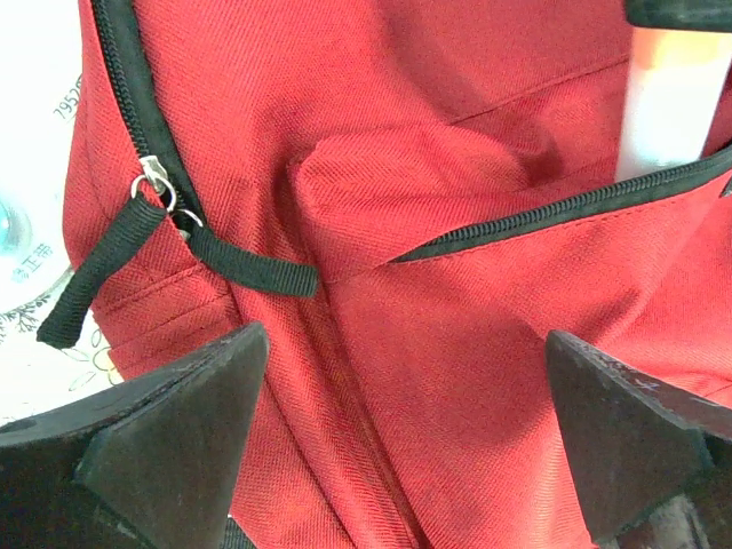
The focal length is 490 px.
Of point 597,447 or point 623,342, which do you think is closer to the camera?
point 597,447

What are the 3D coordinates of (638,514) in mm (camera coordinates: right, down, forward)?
(49, 43, 84)

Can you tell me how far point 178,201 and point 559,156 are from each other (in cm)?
13.8

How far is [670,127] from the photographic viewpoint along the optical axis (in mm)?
131

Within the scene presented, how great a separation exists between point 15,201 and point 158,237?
0.078 metres

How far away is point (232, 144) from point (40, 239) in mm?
93

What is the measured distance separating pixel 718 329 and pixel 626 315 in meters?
0.085

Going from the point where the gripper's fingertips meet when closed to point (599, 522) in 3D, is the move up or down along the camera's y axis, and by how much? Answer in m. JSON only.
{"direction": "down", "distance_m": 0.034}

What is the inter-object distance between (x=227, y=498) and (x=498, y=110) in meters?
0.166

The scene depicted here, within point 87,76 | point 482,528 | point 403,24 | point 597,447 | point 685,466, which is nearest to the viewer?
point 685,466

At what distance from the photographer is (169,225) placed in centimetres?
14.6

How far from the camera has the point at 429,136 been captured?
0.167 meters

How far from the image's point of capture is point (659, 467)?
76mm

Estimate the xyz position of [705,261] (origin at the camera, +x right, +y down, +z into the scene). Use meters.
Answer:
(0.147, -0.006, 0.200)

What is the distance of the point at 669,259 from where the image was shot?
0.494 feet

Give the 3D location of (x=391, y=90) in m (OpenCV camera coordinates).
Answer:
(0.010, -0.067, 0.181)

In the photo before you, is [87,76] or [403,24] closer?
[87,76]

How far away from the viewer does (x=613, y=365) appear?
107 millimetres

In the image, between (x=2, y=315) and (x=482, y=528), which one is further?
(x=2, y=315)

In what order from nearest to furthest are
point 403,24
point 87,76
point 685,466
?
point 685,466 → point 87,76 → point 403,24

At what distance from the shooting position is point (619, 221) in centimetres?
14.5

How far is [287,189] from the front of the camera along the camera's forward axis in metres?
0.156

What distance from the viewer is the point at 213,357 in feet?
0.393

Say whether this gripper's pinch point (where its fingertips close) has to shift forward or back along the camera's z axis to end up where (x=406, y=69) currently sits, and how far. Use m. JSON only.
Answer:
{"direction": "forward", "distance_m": 0.037}

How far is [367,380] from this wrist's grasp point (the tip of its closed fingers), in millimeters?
20

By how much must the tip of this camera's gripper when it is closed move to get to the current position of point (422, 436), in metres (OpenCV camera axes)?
(0.008, 0.033, 0.011)
